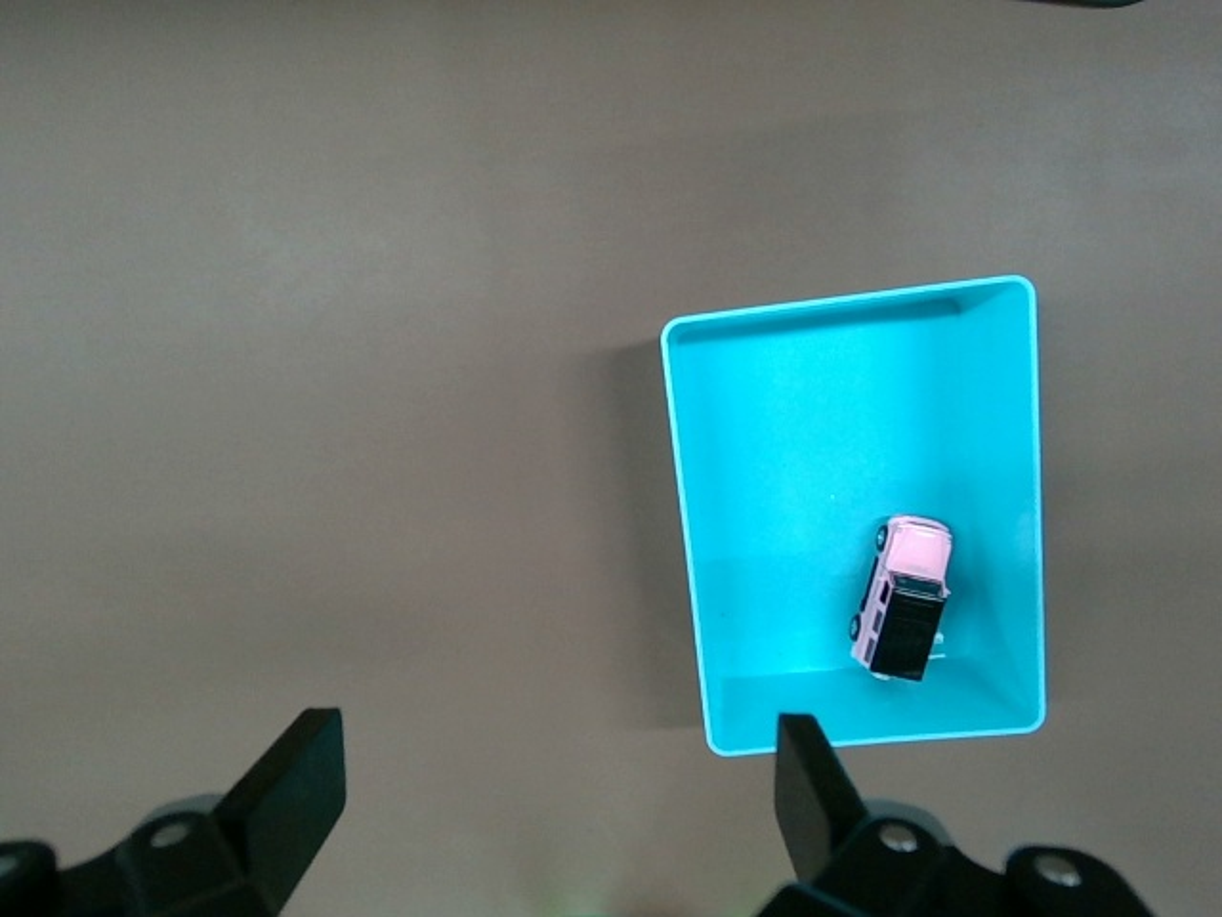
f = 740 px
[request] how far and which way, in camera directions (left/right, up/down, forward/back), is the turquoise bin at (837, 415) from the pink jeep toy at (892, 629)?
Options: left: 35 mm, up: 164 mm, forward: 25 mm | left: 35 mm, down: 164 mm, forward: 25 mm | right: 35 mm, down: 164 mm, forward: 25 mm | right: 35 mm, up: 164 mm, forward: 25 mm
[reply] left: 35 mm, up: 164 mm, forward: 25 mm
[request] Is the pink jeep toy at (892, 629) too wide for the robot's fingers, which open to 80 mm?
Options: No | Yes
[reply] No
